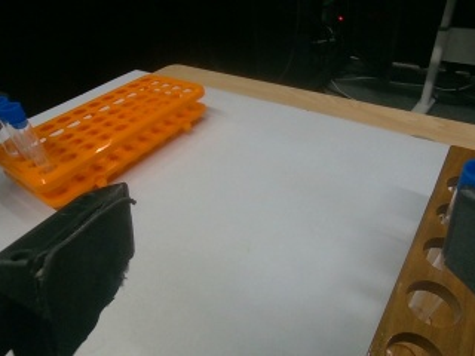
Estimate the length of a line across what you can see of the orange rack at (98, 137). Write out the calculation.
Real size: about 24.2 cm
Edge pixels: (17, 182), (203, 91)
Apparent size = sqrt((203 - 17)^2 + (182 - 91)^2) = 207 px
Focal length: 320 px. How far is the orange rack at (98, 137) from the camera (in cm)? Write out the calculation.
Distance = focal length * real size / apparent size = 320 * 24.2 / 207 = 37.4 cm
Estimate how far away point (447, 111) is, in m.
1.585
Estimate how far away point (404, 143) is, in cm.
38.2
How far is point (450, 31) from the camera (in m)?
1.404
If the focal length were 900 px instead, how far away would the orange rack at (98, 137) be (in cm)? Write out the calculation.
Distance = focal length * real size / apparent size = 900 * 24.2 / 207 = 105.2 cm
